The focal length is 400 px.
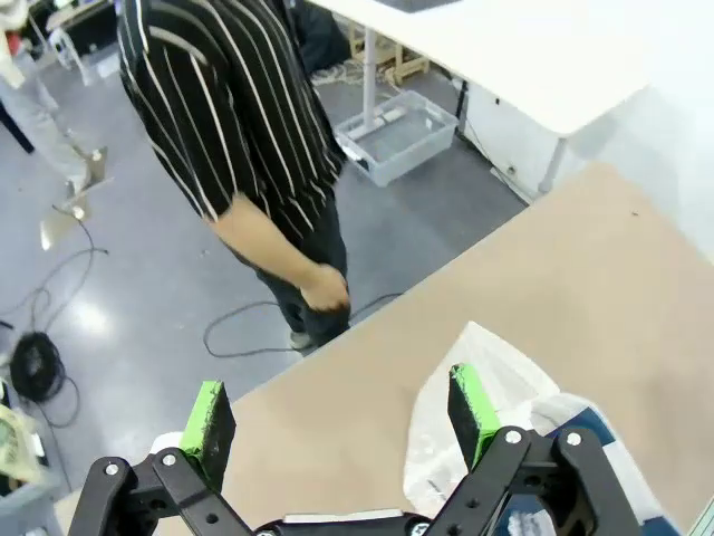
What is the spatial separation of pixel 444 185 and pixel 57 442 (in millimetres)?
2281

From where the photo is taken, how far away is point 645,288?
22.41 inches

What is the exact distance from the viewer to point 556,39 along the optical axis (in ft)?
2.888

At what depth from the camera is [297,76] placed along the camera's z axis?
0.502 meters

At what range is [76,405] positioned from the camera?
147.7 centimetres

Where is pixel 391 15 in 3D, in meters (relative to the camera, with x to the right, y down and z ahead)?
(0.073, -0.752, 0.937)

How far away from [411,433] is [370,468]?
6.8cm

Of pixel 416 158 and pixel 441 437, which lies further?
pixel 416 158

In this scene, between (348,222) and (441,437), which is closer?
(441,437)

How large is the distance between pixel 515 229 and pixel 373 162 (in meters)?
1.345

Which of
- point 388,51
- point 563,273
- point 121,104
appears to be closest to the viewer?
point 563,273

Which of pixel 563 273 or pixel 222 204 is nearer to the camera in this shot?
pixel 222 204

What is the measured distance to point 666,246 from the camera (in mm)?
609

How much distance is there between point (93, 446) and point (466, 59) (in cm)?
195.9

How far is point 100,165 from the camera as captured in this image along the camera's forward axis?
7.359ft

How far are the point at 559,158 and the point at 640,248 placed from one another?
0.965m

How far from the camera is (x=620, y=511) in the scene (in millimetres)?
65

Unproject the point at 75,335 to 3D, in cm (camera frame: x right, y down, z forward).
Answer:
(-144.9, 23.9, 164.8)

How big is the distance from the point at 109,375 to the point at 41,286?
86.9cm

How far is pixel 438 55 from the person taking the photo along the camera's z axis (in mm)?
811

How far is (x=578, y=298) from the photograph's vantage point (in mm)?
569

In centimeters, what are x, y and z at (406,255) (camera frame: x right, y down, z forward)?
(18.5, -14.4, 176.2)

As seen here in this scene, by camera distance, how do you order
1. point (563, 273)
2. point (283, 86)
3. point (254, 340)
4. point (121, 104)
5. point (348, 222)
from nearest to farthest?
point (283, 86) → point (563, 273) → point (254, 340) → point (348, 222) → point (121, 104)
